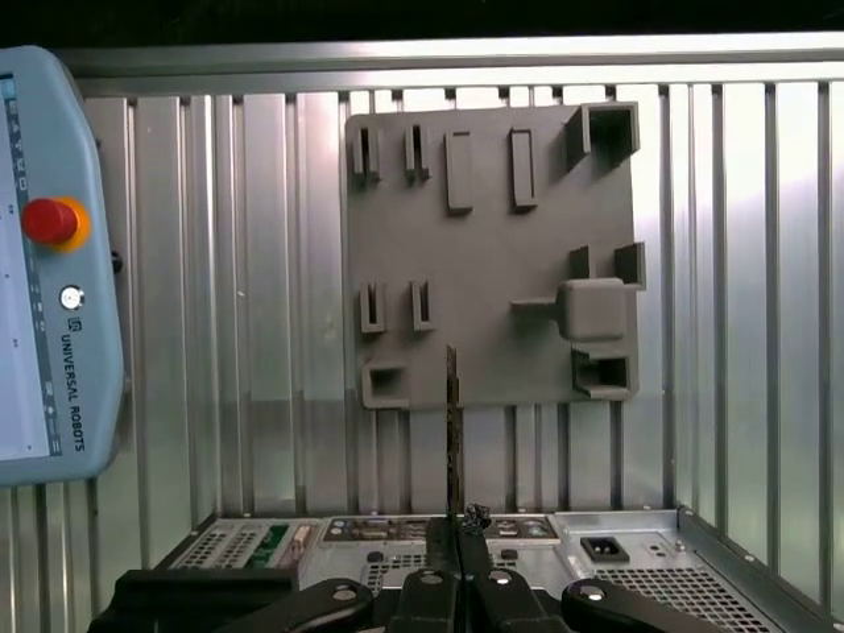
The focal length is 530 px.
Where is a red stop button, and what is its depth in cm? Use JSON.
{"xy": [48, 220], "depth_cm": 32.6}
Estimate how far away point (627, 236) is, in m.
0.378
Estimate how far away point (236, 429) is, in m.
0.391
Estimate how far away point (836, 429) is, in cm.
38.7
